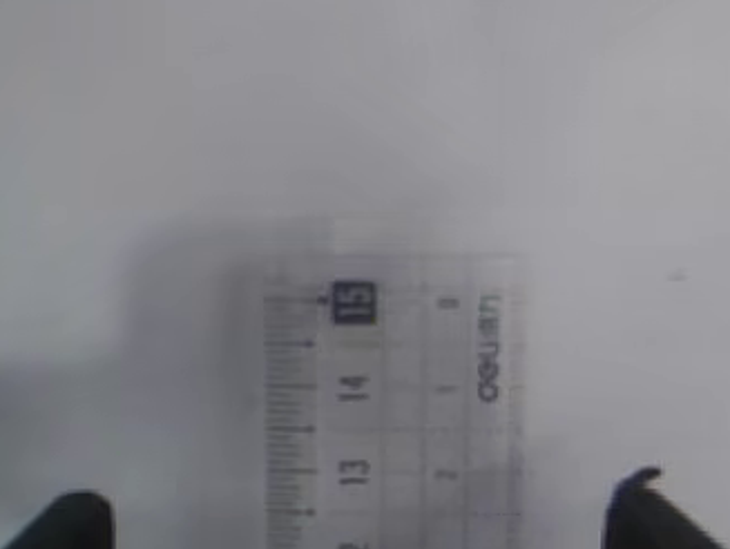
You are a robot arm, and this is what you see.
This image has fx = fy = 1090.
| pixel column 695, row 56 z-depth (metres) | 0.131 |
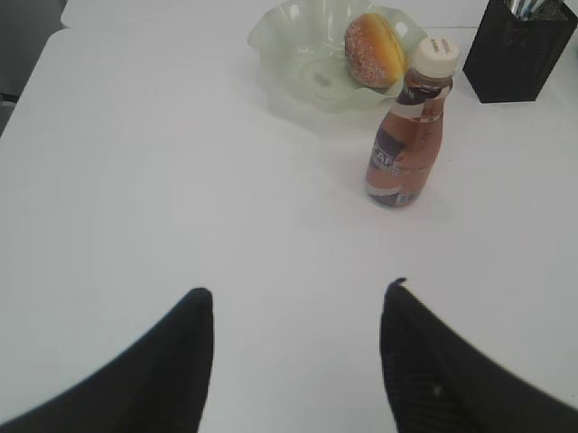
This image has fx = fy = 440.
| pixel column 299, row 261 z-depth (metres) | 0.410 |
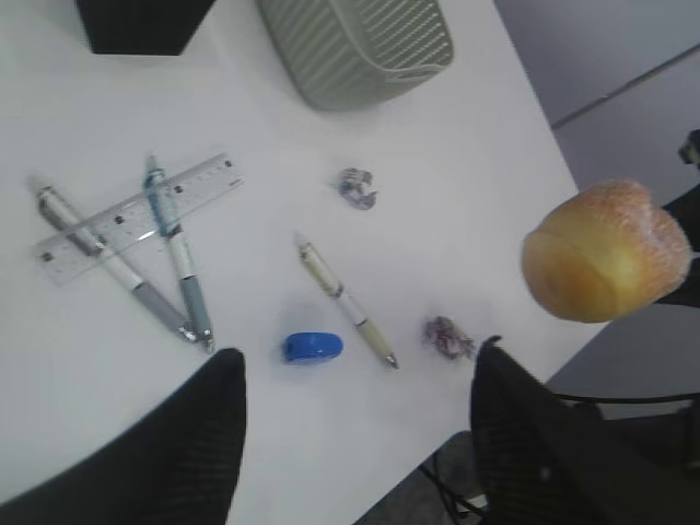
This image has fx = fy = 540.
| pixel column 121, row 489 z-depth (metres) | 0.068 |
